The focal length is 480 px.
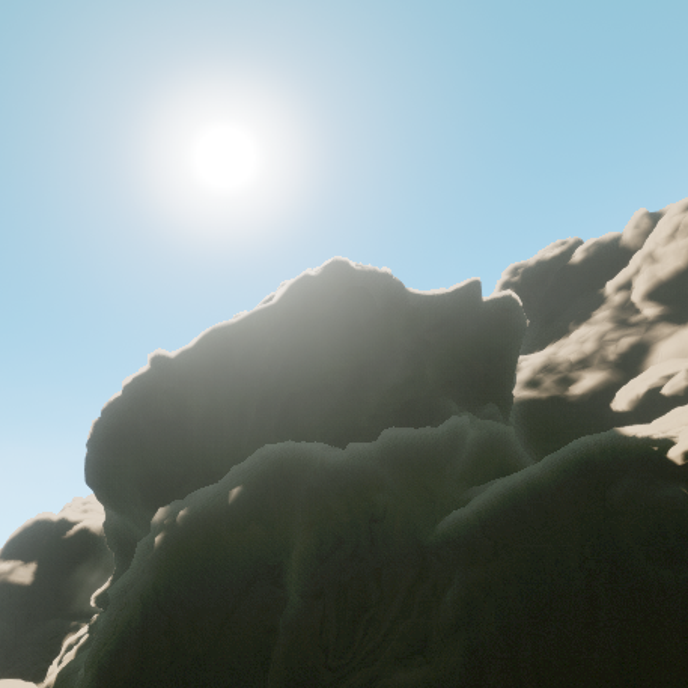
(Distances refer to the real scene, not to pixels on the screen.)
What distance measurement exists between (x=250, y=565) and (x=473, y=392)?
113ft

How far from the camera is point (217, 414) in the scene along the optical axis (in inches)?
1699

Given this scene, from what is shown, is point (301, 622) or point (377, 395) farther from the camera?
point (377, 395)

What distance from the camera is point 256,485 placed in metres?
22.5

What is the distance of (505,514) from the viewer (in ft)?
67.5

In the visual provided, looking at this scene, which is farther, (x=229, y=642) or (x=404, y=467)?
(x=404, y=467)

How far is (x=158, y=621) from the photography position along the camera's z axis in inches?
782

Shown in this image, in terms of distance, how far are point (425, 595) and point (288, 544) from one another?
6.75m

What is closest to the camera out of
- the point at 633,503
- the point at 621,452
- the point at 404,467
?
the point at 633,503

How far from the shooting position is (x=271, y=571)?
2211 centimetres

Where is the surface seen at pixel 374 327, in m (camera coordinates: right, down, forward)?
(2.53, -1.33, 45.30)

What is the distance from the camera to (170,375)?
46870 mm

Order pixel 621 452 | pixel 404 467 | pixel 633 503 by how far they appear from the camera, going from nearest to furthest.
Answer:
pixel 633 503, pixel 621 452, pixel 404 467

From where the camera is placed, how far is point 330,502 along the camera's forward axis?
21725 mm

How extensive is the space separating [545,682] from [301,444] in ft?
45.1

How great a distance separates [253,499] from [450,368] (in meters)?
33.2

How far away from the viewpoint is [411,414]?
4254 centimetres

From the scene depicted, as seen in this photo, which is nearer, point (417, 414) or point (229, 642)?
point (229, 642)

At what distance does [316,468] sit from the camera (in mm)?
23341

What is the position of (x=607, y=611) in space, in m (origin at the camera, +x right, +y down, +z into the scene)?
(9.38, 9.76, 18.11)

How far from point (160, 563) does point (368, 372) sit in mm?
26885

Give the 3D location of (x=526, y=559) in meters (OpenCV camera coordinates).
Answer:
(7.17, 8.72, 19.84)

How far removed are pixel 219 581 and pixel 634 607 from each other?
16.1m
